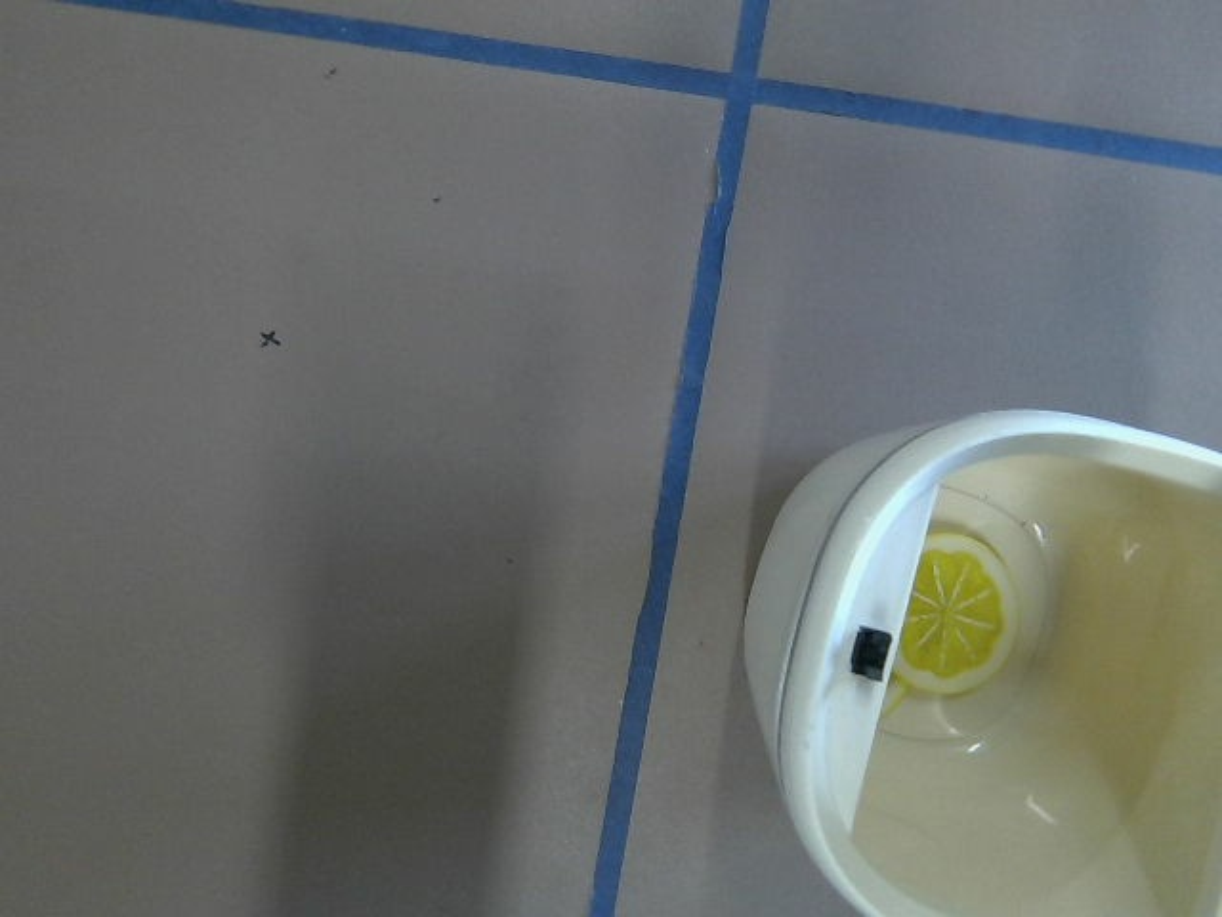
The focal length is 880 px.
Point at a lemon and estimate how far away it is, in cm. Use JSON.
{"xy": [957, 639], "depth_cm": 33.8}
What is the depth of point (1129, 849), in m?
0.28
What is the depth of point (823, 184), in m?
0.34
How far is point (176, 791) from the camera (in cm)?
35.1
